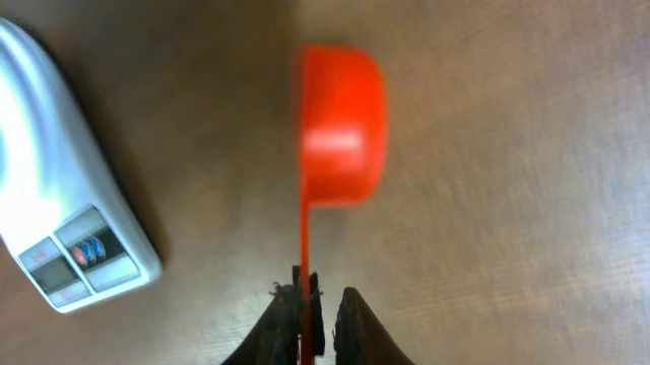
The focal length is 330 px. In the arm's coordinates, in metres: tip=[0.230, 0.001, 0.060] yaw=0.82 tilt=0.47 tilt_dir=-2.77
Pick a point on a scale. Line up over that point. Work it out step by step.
Scale: at (79, 248)
Spot straight below the gripper: (383, 224)
Gap right in the picture ≈ -0.220 m
Gap up in the picture ≈ -0.048 m
Picture right, in the arm's axes = (cos(yaw), sin(yaw)) = (cos(0.82), sin(0.82)) = (0.682, 0.731)
Picture up, in the arm's axes = (-sin(yaw), cos(yaw)) = (-0.731, 0.682)
Move = gap right × picture right + gap up × picture up = -0.220 × (0.682, 0.731) + (-0.048) × (-0.731, 0.682) = (-0.115, -0.194) m
Goal = tip + move = (0.230, 0.001) + (-0.115, -0.194) = (0.115, -0.193) m
Length of the move = √((-0.115)² + (-0.194)²) = 0.226 m
Already lined up (within 0.02 m)? 0.226 ≥ 0.02, so no
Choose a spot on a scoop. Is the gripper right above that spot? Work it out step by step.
Scoop: at (343, 132)
Spot straight below the gripper: (383, 224)
Gap right in the picture ≈ -0.012 m
Gap up in the picture ≈ 0.045 m
Picture right, in the arm's axes = (cos(yaw), sin(yaw)) = (cos(0.82), sin(0.82)) = (0.682, 0.731)
Picture up, in the arm's axes = (-sin(yaw), cos(yaw)) = (-0.731, 0.682)
Move = gap right × picture right + gap up × picture up = -0.012 × (0.682, 0.731) + 0.045 × (-0.731, 0.682) = (-0.041, 0.022) m
Goal = tip + move = (0.230, 0.001) + (-0.041, 0.022) = (0.189, 0.023) m
Length of the move = √((-0.041)² + 0.022²) = 0.047 m
Lined up (within 0.02 m)? 0.047 ≥ 0.02, so no
